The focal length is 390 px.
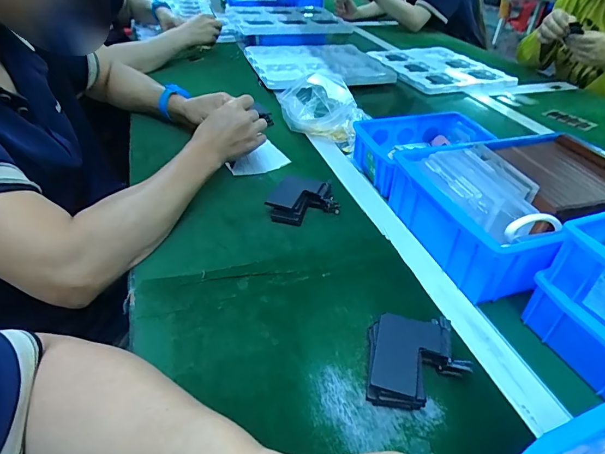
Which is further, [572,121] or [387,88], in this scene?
[387,88]

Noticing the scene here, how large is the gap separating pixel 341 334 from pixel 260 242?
15.6 cm

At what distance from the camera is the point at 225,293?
1.307ft

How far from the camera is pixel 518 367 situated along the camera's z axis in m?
0.355

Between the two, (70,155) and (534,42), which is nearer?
(70,155)

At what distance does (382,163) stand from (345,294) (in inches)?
9.04

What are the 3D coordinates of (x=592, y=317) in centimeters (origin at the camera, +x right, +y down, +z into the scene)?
(24.3, 7.6, 32.6)

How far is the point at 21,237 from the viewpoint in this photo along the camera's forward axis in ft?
1.169

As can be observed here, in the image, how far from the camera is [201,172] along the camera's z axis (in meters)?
0.493

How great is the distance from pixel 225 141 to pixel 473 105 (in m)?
0.699

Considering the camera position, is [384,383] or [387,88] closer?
[384,383]

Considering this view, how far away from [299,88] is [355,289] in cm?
47.9

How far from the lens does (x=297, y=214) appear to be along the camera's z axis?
0.493 meters

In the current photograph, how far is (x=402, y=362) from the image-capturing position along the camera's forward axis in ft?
1.047

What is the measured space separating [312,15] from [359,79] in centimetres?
59.9

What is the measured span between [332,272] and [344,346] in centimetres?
9.6

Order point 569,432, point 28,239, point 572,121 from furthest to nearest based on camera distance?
1. point 572,121
2. point 28,239
3. point 569,432

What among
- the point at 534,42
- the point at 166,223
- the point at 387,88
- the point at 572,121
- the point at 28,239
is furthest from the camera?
the point at 534,42

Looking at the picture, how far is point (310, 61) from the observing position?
0.984m

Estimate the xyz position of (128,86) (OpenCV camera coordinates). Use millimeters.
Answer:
(-323, -261, 723)

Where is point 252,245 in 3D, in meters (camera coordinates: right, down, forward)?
(-0.059, 0.022, 0.460)

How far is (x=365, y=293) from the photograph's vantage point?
413 millimetres

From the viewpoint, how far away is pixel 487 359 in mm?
351
